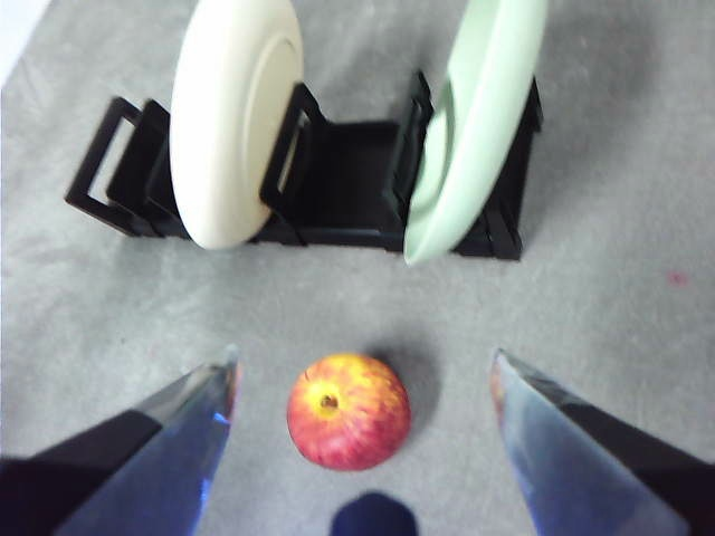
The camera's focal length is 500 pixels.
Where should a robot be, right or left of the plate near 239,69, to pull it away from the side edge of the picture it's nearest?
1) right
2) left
1) right
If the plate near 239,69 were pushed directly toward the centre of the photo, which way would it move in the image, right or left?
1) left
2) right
2) right
